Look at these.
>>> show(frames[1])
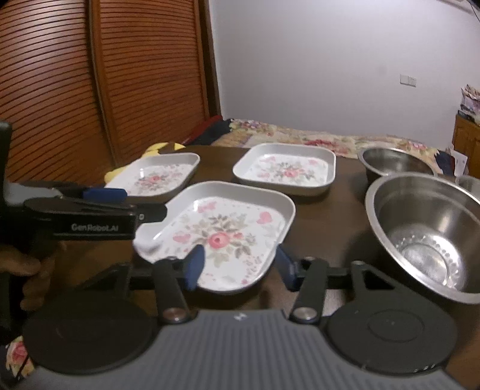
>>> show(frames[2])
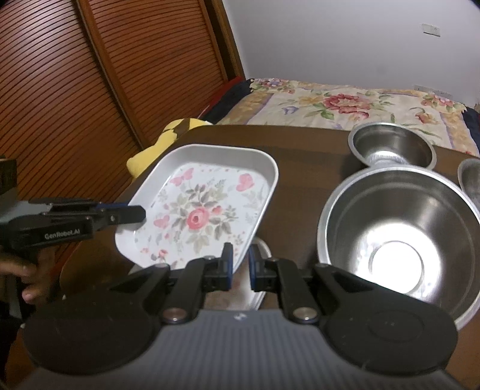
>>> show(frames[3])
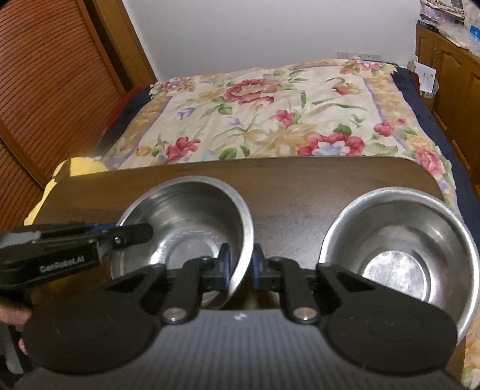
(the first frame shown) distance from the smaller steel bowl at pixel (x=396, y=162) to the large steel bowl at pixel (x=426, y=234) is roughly 18.2 cm
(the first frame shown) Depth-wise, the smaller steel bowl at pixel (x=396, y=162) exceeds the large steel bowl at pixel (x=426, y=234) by 13.3 cm.
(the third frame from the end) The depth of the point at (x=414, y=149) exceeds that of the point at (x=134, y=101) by 23.0 cm.
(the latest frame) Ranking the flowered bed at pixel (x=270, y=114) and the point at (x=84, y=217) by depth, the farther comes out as the flowered bed at pixel (x=270, y=114).
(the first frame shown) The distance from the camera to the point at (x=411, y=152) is 104.4 cm.
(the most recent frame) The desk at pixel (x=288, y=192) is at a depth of 21.6 cm.
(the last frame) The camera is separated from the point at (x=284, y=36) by 148.0 cm.
